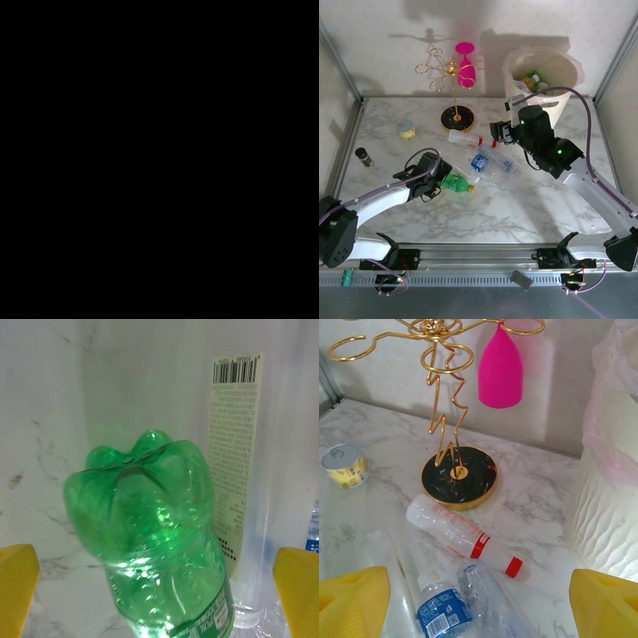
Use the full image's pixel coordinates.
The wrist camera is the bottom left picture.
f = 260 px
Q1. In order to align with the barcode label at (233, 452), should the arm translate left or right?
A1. right

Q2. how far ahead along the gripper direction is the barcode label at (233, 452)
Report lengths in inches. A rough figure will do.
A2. 2 in

